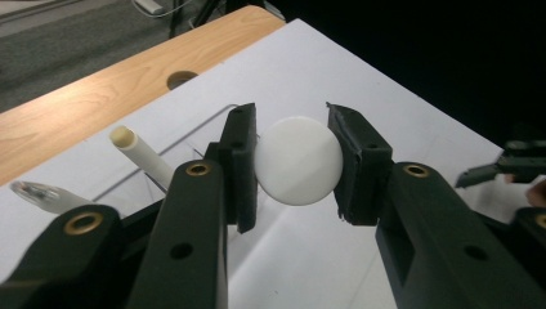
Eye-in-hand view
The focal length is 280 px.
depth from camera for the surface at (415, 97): 0.447 metres
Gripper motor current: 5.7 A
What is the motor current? 5.7 A
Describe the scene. A dark gripper holds a round white object above a white surface bordered by light wood. A white tube with a yellowish tip and a clear-ended item are on the left. Part of another dark device and some fingers can be seen at the right edge.
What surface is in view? A white surface with a wooden edge
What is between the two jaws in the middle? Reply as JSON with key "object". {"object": "round white object"}
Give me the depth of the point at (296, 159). 0.095 metres
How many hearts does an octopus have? An octopus has three hearts.
